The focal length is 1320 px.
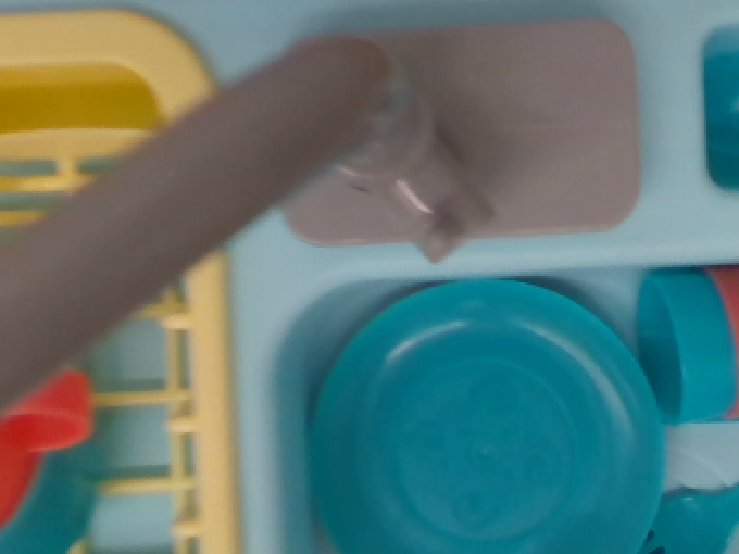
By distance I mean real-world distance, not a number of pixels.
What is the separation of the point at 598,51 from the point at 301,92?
141 mm

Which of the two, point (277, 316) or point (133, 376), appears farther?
point (133, 376)

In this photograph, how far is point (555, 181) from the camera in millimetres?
299

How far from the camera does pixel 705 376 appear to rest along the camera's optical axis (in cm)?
33.8

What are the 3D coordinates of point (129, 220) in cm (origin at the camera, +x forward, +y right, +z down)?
(15.6, -2.8, -0.7)

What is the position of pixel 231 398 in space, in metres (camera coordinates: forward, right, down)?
(0.317, -0.033, 0.029)

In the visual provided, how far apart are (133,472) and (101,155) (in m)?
0.095

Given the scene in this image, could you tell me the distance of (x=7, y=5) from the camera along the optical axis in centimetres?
32.3

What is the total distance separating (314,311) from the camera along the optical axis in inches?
13.22

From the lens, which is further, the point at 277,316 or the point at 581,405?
the point at 581,405

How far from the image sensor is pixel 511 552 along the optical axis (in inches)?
14.70

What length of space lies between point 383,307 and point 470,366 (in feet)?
0.097

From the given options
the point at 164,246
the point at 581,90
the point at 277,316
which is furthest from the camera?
the point at 277,316

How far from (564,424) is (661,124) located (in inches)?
3.86

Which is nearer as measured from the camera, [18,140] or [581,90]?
[581,90]

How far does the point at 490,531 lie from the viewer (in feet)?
1.228

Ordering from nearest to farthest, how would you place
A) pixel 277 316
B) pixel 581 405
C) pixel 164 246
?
1. pixel 164 246
2. pixel 277 316
3. pixel 581 405

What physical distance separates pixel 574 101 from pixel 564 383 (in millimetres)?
100

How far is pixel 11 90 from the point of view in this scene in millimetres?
334

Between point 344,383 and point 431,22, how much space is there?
10.7 cm

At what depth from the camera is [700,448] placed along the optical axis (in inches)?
14.93

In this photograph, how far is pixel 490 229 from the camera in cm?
30.0

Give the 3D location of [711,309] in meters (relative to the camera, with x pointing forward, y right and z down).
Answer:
(0.341, 0.088, 0.008)
